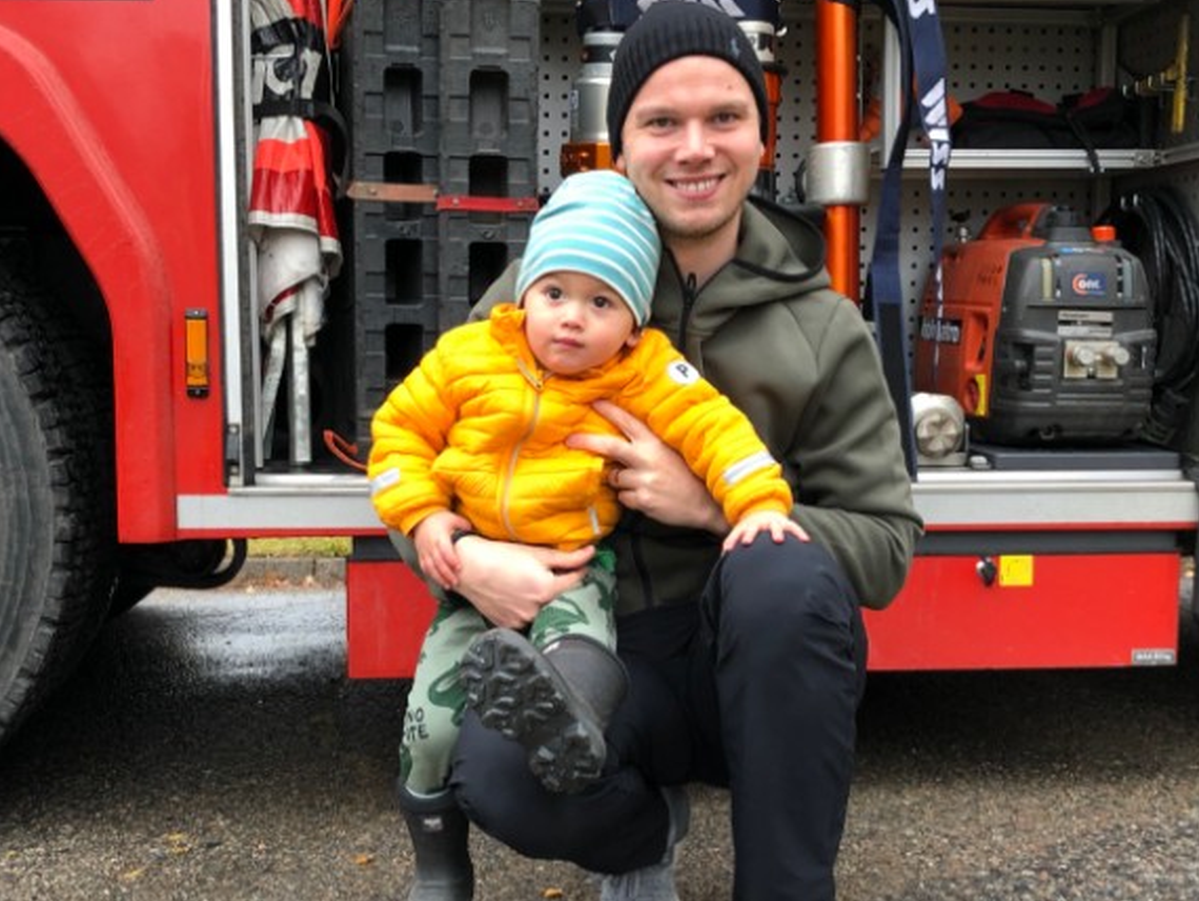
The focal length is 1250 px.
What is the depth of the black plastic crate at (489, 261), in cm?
248.0
